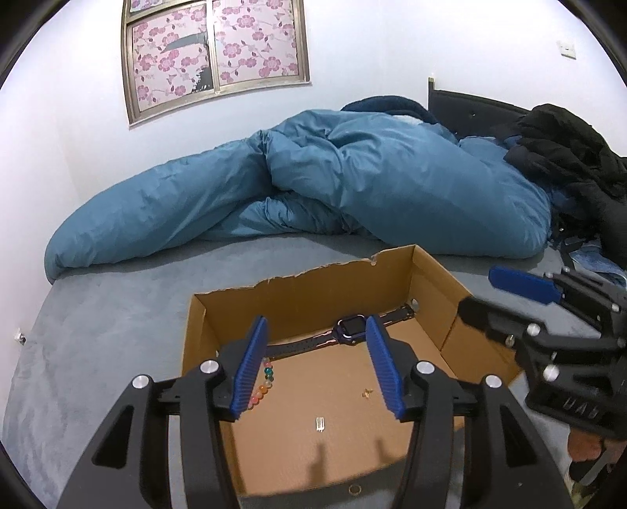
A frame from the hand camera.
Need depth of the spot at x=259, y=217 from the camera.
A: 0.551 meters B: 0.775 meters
A: 0.551 meters
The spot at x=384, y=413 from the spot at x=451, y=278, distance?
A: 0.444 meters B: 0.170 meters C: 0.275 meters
B: 0.170 meters
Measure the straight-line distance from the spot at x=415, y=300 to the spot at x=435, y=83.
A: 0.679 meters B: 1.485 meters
B: 1.485 meters
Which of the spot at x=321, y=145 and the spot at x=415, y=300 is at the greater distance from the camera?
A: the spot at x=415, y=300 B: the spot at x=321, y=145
B: the spot at x=321, y=145
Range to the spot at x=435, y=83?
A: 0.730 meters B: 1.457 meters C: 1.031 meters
C: 1.031 meters
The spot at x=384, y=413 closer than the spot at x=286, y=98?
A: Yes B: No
A: Yes
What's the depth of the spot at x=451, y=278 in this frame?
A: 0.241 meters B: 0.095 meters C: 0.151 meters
A: 0.241 meters
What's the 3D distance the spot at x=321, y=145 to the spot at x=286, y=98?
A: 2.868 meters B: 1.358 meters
B: 1.358 meters
